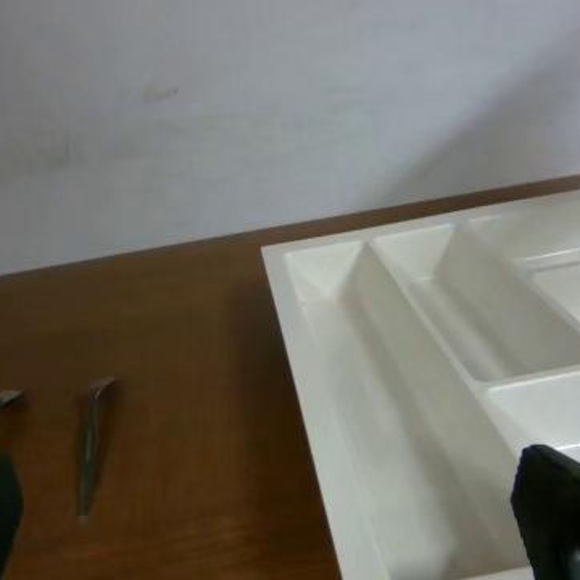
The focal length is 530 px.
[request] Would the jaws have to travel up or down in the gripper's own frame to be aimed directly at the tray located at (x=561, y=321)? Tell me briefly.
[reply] It's down in the gripper's frame.
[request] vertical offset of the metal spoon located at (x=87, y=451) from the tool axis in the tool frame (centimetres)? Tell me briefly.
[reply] It's 17.0 cm down.
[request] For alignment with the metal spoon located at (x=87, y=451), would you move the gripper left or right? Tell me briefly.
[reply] The metal spoon located at (x=87, y=451)? left.
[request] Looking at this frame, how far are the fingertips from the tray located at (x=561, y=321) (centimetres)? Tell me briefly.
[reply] The gap is 28.5 cm.
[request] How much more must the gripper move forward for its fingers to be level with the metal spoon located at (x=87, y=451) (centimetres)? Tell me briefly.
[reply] 18.7 cm from the fingertips.
